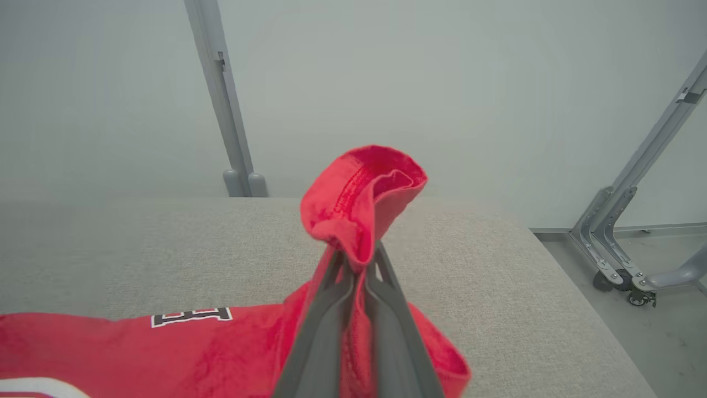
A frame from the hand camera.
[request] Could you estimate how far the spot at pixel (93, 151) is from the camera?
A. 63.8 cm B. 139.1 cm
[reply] A
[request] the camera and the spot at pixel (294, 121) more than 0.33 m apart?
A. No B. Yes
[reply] B
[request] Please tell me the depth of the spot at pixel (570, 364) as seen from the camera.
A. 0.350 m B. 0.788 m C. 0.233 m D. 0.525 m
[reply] C
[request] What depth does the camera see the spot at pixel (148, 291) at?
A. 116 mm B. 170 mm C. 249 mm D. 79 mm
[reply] C
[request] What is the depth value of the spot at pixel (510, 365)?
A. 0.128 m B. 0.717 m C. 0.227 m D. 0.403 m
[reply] C
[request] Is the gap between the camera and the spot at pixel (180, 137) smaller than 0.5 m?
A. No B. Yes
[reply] A
